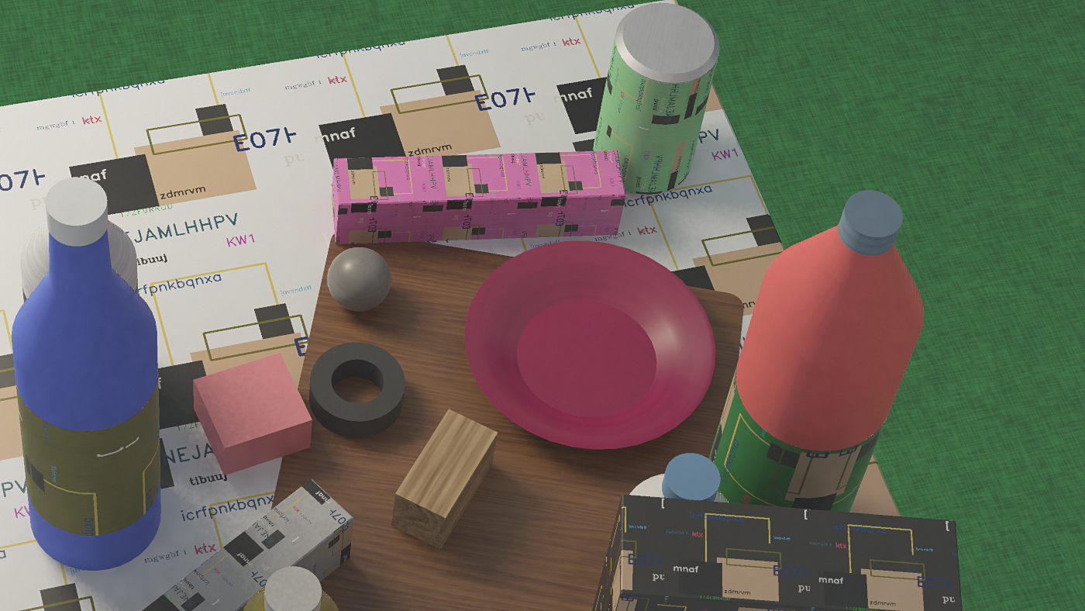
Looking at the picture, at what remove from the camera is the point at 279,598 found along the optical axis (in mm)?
1364

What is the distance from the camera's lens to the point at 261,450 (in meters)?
1.54

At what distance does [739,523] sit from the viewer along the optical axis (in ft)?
4.30

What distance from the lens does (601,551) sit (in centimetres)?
154.3

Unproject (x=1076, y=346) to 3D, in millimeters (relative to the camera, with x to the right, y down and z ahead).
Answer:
(560, 44, 2724)

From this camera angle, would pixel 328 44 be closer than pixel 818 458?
No

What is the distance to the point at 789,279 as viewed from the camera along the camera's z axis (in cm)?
135.7

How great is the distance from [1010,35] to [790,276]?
1.69 meters

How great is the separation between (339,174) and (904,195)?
50.97 inches

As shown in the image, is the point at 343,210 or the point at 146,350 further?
the point at 343,210

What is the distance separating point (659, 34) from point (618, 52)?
2.9 cm

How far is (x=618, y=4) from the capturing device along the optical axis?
2.93 meters

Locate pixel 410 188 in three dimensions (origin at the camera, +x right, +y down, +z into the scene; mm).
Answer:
(-83, -73, 1632)

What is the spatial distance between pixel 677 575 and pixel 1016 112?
5.634 ft

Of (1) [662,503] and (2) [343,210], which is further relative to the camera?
(2) [343,210]

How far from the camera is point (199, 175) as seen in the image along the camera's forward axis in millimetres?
1673

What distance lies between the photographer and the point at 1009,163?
2.86 metres
